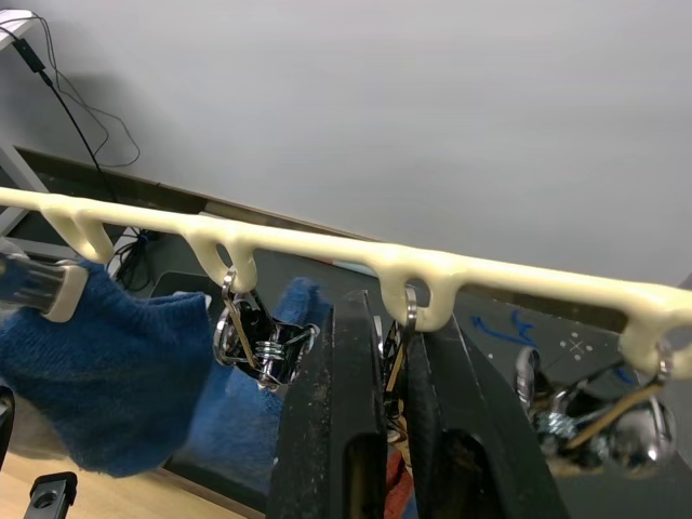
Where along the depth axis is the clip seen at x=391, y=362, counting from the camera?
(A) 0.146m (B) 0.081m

(B) 0.081m

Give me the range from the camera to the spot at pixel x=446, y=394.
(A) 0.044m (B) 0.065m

(B) 0.065m

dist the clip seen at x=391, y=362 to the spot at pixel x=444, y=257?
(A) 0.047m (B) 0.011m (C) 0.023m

(C) 0.023m

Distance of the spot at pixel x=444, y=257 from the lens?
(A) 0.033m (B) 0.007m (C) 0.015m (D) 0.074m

(D) 0.074m

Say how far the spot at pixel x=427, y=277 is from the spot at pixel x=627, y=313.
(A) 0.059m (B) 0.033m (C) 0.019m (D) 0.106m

(B) 0.033m

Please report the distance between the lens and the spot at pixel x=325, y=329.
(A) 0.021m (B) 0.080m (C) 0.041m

(B) 0.080m

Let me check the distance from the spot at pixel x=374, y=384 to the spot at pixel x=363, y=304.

0.022m

